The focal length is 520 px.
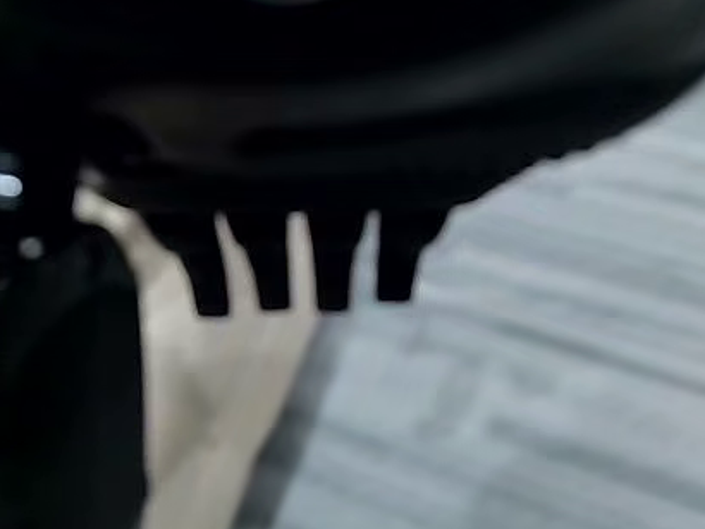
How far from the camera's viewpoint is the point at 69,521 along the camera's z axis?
0.228 ft

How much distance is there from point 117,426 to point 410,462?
58.4cm

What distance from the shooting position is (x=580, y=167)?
766 mm

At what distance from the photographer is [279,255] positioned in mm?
111

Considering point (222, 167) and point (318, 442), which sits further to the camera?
point (318, 442)

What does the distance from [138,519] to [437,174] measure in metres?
0.076

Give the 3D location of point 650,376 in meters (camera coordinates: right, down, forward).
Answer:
(0.354, 0.135, 0.627)

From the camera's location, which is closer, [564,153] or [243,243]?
[564,153]

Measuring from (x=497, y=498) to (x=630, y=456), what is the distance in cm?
15.6

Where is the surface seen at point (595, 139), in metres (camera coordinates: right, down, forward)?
(0.030, -0.015, 0.068)

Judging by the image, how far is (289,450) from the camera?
0.632 m

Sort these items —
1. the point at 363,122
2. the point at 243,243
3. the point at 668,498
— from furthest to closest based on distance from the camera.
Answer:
the point at 668,498
the point at 243,243
the point at 363,122

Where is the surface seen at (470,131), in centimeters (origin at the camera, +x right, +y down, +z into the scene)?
(1.4, -1.5, 6.2)

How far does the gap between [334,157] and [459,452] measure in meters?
0.610

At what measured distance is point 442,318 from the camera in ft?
2.270

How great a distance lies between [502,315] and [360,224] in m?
0.620

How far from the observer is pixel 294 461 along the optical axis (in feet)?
2.050

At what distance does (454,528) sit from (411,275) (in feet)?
1.796

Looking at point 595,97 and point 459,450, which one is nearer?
point 595,97

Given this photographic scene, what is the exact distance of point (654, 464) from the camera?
0.581 m

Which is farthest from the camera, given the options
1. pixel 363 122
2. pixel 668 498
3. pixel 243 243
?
pixel 668 498

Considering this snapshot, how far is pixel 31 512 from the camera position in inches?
2.52

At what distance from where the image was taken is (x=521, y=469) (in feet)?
1.946
